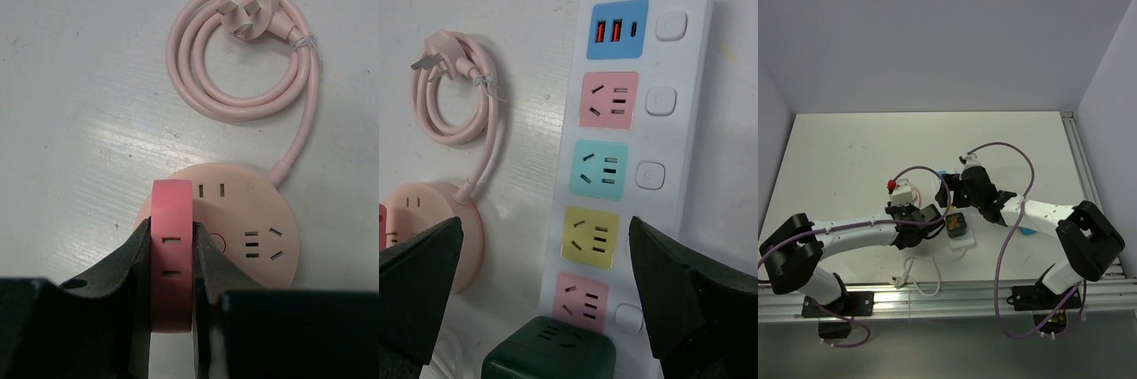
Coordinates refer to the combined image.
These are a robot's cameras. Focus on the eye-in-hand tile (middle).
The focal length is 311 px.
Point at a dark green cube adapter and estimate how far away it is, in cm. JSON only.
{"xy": [549, 352], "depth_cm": 15.7}
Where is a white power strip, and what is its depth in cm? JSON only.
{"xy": [675, 158], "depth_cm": 16.9}
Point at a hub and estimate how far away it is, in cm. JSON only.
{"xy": [427, 213], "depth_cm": 24.8}
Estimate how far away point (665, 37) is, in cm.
17.1
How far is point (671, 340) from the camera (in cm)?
9.3
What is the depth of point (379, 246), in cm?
23.7
